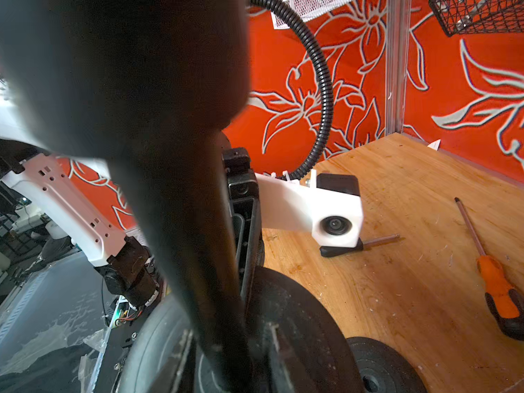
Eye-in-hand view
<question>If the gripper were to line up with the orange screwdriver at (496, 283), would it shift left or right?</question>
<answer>Right!</answer>
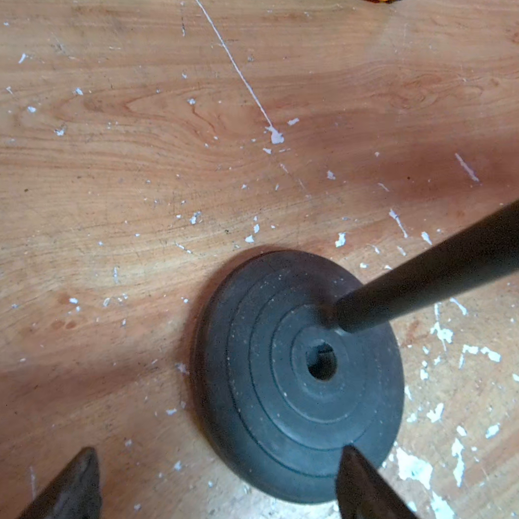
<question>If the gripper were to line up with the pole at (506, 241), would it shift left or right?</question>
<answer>Right!</answer>
